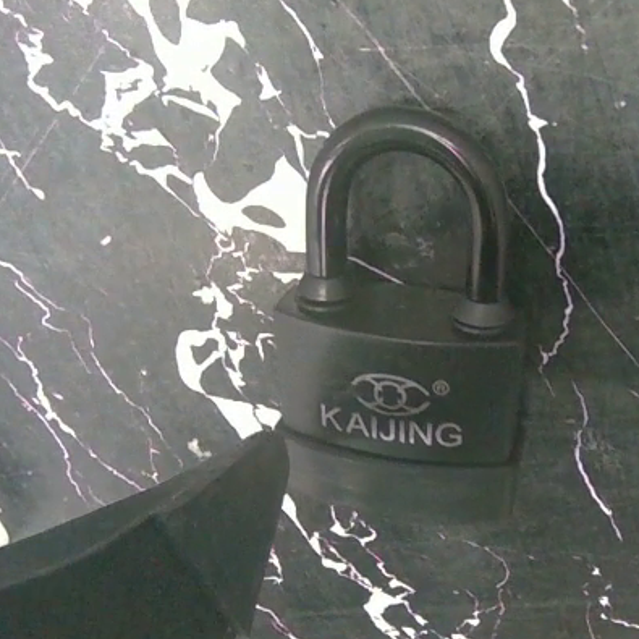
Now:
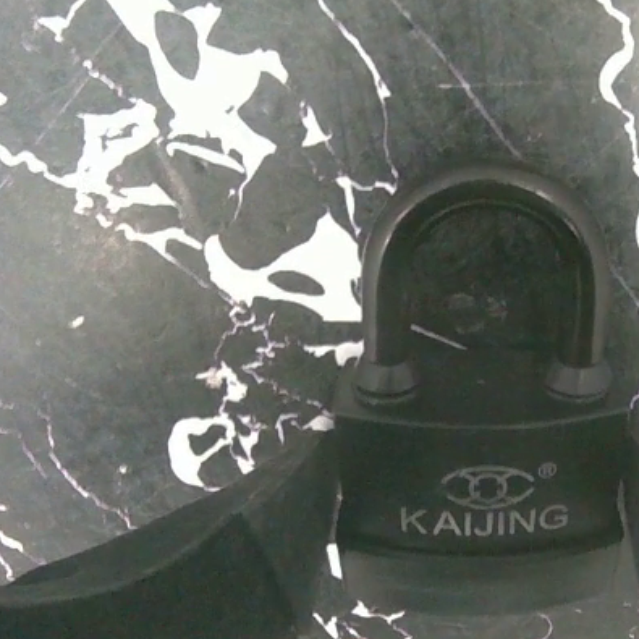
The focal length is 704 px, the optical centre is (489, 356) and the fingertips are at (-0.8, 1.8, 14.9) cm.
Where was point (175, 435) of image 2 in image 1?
[180, 345]
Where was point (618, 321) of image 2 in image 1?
[532, 266]
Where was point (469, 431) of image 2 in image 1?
[372, 340]
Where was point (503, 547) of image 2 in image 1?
[405, 456]
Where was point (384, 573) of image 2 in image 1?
[311, 465]
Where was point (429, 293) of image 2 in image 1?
[368, 230]
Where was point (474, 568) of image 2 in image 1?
[381, 472]
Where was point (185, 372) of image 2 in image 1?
[185, 290]
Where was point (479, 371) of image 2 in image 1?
[404, 299]
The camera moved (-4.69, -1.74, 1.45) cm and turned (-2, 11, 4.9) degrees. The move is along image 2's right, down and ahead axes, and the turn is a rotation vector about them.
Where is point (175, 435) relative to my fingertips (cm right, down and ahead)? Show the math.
Match in image 1: (180, 345)
Lens distortion: small
Corrected for the turn = (180, 345) rotated by (2, -11, -4.9) degrees = (1, 353)
Shift in x = 1 − 175 = -174 px
Pixels from centre = 1 − 489 = -488 px
Depth = (focal length × move right − pixels from centre × move ahead) ÷ shift = (704 × (-4.69) − (-488) × 1.45) ÷ (-174) = (-3301.76 − (-707.6)) ÷ (-174) = -2594.16 ÷ (-174) = 14.9 cm
Right of the camera = (x − centre x) × depth ÷ focal length = (175 − 489) × 14.9 ÷ 704 = -6.6 cm
Down from the camera = (y − centre y) × depth ÷ focal length = (435 − 356) × 14.9 ÷ 704 = 1.7 cm
From the fingertips = (right, down, depth) − fingertips = (-6.6, 1.7, 14.9) − (-0.8, 1.8, 14.9) = (-5.8, -0.1, 0.0) cm
Between the fingers? no
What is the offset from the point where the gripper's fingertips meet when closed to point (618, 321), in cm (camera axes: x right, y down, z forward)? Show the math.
Match in image 1: (532, 266)
Lens distortion: small
Corrected for the turn = (532, 266) rotated by (2, -11, -4.9) degrees = (387, 242)
Shift in x = 387 − 618 = -231 px
Pixels from centre = 387 − 489 = -102 px
Depth = (focal length × move right − pixels from centre × move ahead) ÷ shift = (704 × (-4.69) − (-102) × 1.45) ÷ (-231) = (-3301.76 − (-147.9)) ÷ (-231) = -3153.86 ÷ (-231) = 13.7 cm
Right of the camera = (x − centre x) × depth ÷ focal length = (618 − 489) × 13.7 ÷ 704 = 2.5 cm
Down from the camera = (y − centre y) × depth ÷ focal length = (321 − 356) × 13.7 ÷ 704 = -0.7 cm
From the fingertips = (right, down, depth) − fingertips = (2.5, -0.7, 13.7) − (-0.8, 1.8, 14.9) = (3.3, -2.5, -1.2) cm
Between the fingers? no
